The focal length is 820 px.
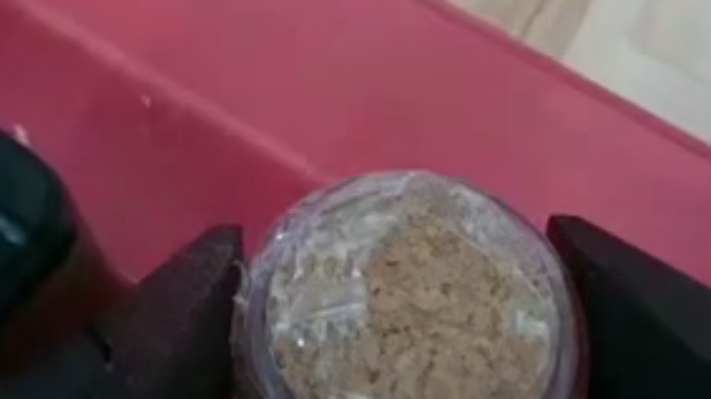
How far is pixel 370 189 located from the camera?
8.8 centimetres

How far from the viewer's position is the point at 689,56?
0.560ft

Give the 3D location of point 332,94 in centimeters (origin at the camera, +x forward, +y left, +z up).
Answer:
(15.7, 0.5, 2.1)

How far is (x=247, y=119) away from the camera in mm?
154

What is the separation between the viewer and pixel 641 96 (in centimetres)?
16.7

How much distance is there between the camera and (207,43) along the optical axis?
0.513 ft

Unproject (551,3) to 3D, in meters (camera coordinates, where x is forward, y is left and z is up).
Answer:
(0.169, -0.041, 0.041)

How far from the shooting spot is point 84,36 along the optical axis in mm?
153

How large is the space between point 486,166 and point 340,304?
83 millimetres

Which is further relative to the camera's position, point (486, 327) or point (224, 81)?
point (224, 81)

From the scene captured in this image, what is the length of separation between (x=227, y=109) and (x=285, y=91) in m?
0.012

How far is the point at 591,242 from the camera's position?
99 mm

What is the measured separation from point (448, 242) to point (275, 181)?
72 millimetres

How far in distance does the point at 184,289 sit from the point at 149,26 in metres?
0.086

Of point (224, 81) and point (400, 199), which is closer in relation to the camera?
point (400, 199)

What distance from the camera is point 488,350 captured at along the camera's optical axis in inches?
3.16

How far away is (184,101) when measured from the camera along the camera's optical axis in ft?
0.502

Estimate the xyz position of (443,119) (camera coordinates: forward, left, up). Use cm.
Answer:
(15.8, -1.7, 1.6)

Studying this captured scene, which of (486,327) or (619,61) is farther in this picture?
(619,61)

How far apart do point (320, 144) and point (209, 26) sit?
32 millimetres

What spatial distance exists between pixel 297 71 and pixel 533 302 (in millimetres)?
87
